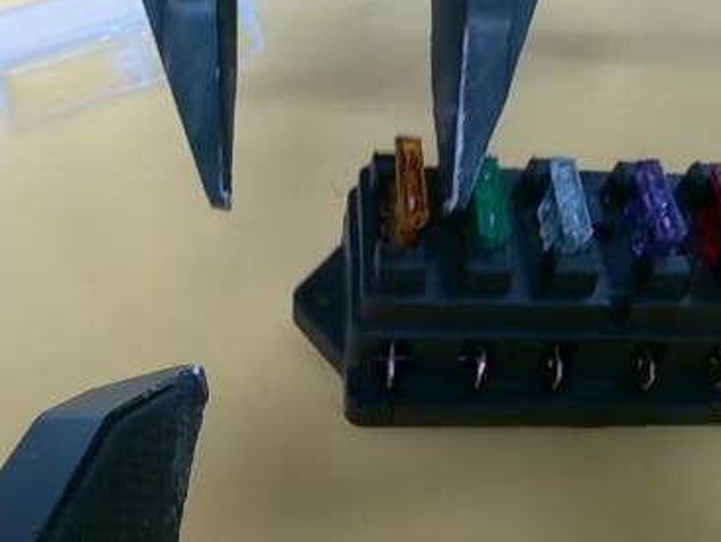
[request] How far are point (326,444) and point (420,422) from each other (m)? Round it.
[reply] 0.02
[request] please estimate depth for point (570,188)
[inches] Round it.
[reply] 6
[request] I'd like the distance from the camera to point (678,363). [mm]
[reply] 157
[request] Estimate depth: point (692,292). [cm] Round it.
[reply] 15
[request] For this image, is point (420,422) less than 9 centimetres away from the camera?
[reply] no
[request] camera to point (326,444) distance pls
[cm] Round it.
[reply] 17
